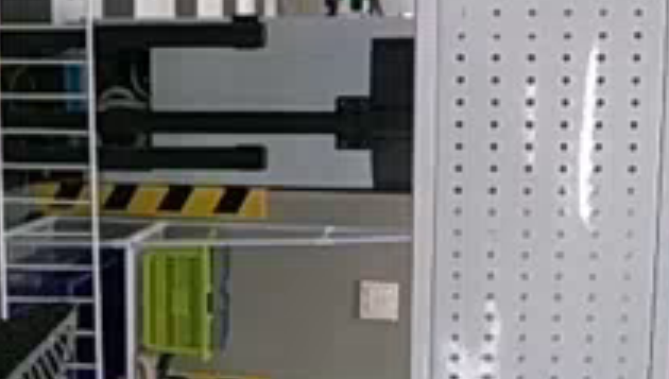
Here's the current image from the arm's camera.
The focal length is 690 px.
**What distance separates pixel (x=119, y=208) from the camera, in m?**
~2.238 metres

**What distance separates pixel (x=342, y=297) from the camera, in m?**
~2.235 metres

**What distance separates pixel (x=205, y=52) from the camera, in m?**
~2.240 metres

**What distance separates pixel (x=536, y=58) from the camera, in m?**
~0.480 metres

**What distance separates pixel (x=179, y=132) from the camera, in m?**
~1.459 metres

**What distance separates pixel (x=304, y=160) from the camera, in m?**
~2.217 metres

